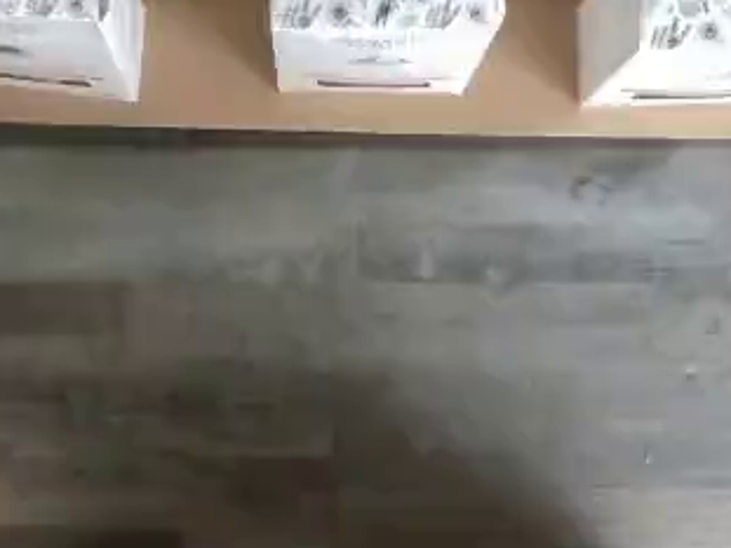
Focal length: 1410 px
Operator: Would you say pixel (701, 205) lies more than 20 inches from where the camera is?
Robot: yes
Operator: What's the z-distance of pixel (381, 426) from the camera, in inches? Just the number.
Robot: 39
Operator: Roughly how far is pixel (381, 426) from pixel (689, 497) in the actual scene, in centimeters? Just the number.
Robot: 22
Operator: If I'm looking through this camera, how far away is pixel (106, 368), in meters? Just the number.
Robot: 0.99
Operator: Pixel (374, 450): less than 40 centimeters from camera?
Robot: no
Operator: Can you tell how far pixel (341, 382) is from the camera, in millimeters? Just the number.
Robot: 992
